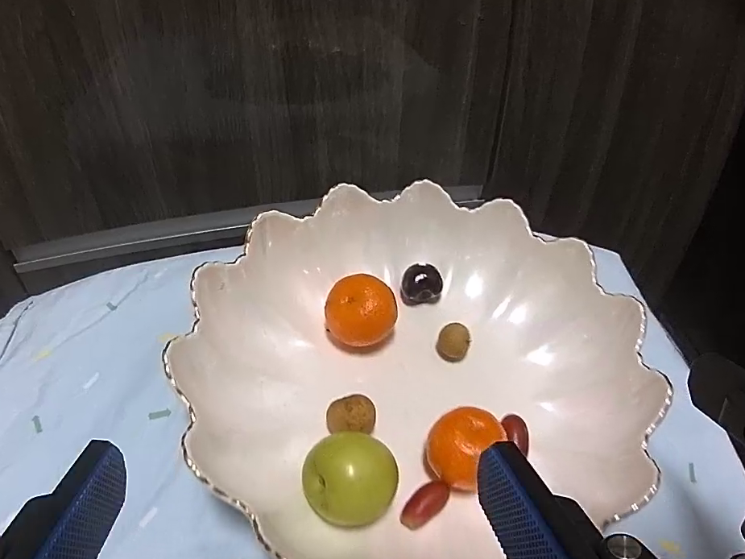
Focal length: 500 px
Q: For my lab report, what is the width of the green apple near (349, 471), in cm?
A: That'd be about 4.7 cm.
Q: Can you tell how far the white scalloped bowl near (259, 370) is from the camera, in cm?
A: The depth is 30.8 cm.
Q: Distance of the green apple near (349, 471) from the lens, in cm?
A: The green apple near (349, 471) sits about 22.4 cm away.
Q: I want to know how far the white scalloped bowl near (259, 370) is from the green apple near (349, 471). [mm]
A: Somewhere around 104 mm.
